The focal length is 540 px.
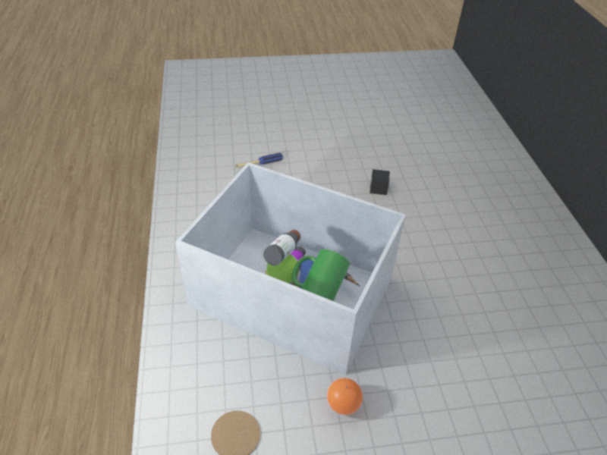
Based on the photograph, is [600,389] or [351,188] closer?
[600,389]

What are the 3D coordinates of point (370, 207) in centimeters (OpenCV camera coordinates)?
(15.1, -4.5, 120.4)

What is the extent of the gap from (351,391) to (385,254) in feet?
0.921

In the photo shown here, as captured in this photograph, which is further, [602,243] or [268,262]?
[602,243]

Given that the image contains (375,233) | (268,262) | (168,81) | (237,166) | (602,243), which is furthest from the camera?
(168,81)

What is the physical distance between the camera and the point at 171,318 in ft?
4.040

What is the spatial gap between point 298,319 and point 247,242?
37.9 centimetres

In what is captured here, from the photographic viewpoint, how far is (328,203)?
4.117ft

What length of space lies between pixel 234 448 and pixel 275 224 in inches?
22.42

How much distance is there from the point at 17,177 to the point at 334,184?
5.936ft

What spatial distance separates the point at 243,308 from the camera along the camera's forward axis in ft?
3.776

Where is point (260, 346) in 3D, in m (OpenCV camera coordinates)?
(-0.095, 0.265, 1.186)

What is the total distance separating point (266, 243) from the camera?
1.406 meters

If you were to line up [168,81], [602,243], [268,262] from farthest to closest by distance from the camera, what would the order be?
[168,81] > [602,243] > [268,262]

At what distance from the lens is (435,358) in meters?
1.179

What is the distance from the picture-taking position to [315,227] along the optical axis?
4.364 feet

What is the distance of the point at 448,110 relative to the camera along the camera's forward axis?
189.4 cm

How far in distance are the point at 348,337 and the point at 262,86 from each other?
1.206 metres

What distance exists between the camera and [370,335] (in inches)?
47.87

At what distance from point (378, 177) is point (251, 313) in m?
0.606

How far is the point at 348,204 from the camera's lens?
1228mm

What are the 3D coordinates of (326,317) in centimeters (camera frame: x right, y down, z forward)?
(4.5, 17.4, 103.6)

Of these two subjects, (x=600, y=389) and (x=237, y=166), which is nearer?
(x=600, y=389)
